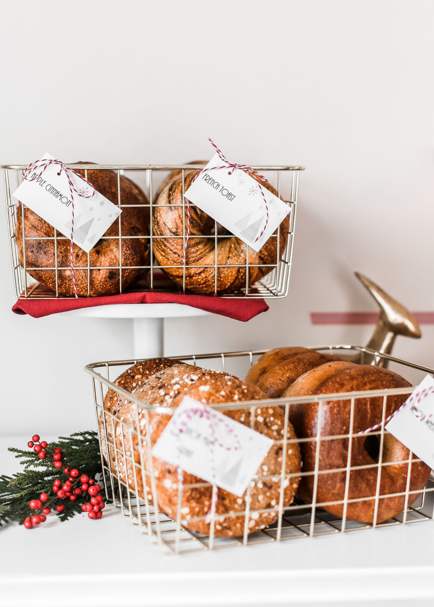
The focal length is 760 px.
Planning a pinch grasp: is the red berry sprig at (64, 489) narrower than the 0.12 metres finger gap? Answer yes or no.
yes
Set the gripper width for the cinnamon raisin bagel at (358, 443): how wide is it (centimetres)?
12 centimetres
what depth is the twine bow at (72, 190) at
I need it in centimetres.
57 centimetres
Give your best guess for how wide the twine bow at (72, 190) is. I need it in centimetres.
6 centimetres
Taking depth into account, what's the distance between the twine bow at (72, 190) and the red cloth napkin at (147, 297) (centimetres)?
10 centimetres
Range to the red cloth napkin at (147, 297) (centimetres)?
59 centimetres
